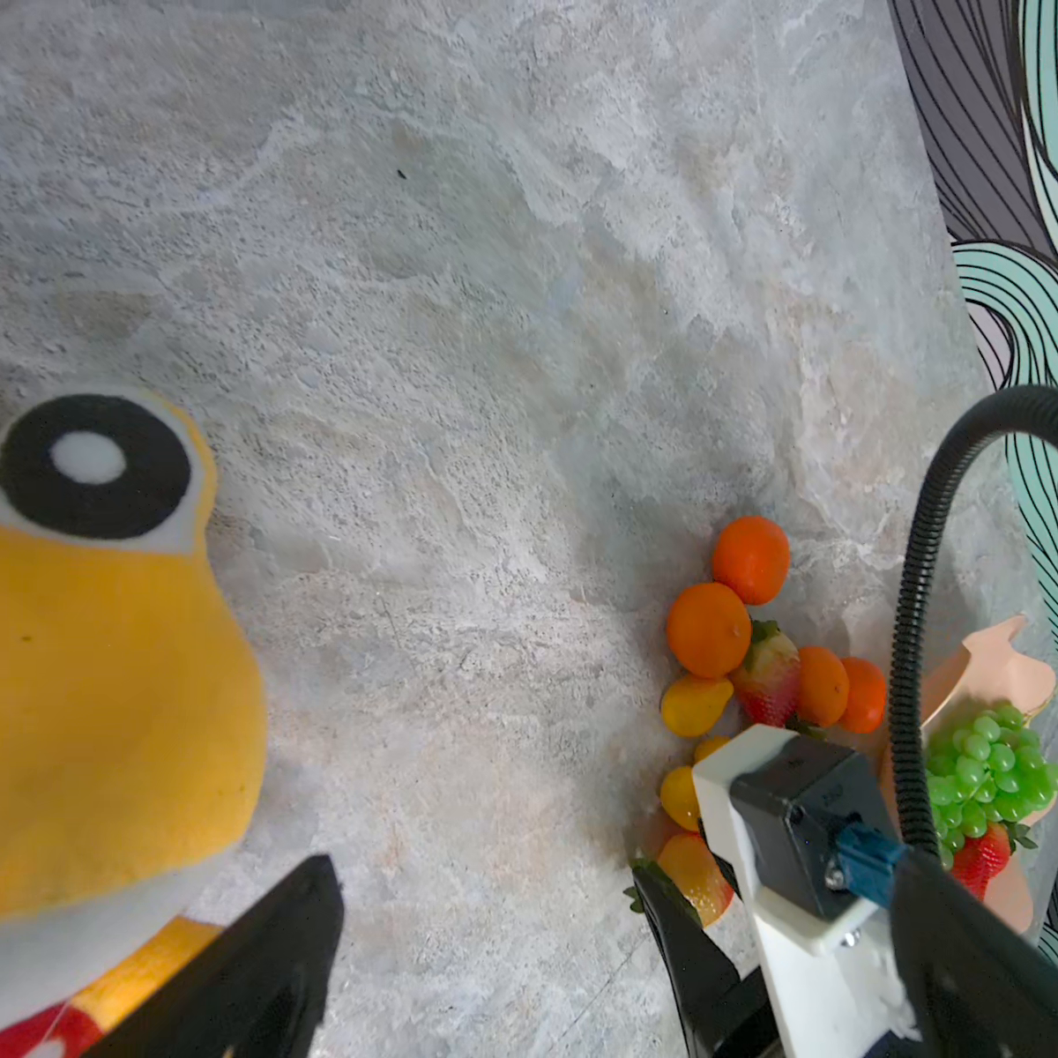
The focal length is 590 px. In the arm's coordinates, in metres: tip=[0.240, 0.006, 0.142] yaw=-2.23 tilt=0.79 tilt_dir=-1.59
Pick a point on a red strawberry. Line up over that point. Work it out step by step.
Red strawberry: pixel (767, 677)
Spot straight below the gripper: (353, 695)
Error right in the image ≈ 0.192 m
Error up in the image ≈ -0.019 m, ignoring height (the point only appears above the landing spot because of the viewpoint)
Image right, in the arm's axes = (cos(yaw), sin(yaw)) = (cos(-2.23), sin(-2.23)) = (-0.612, -0.790)
Image up, in the arm's axes = (-sin(yaw), cos(yaw)) = (0.790, -0.612)
Move = error right * image right + error up * image up = 0.192 * (-0.612, -0.790) + (-0.019) * (0.790, -0.612) = (-0.133, -0.140) m
New position = tip + move = (0.240, 0.006) + (-0.133, -0.140) = (0.107, -0.134) m
Distance to move = sqrt((-0.133)^2 + (-0.140)^2) = 0.193 m
Already lined up (within 0.02 m)? 0.193 >= 0.02, so no
